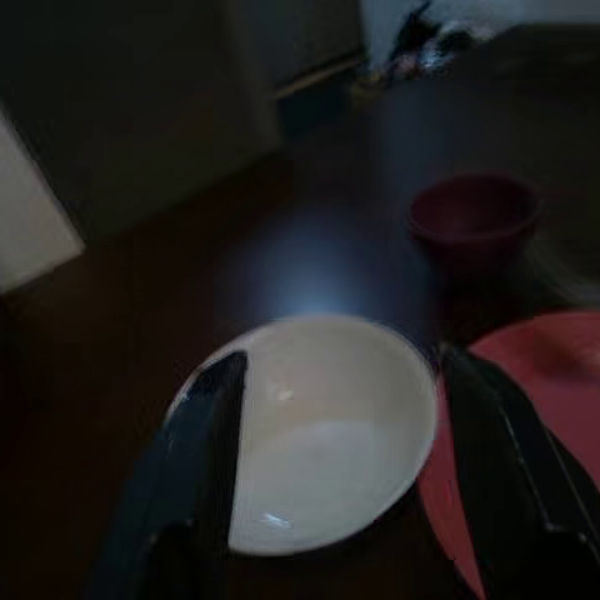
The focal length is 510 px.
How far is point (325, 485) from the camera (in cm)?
27.6
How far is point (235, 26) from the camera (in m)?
0.957
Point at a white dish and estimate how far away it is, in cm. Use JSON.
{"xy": [339, 419], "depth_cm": 30.4}
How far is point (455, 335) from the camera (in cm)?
34.3
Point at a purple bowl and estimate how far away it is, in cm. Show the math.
Location: (473, 221)
Endpoints: (429, 255), (524, 187)
Span in pixels = √((524 − 429)² + (255 − 187)²) = 117 px
Physical span ≈ 8.5 cm
Distance = focal length × physical span / span in pixels = 510 × 8.5 / 117 = 37.1 cm
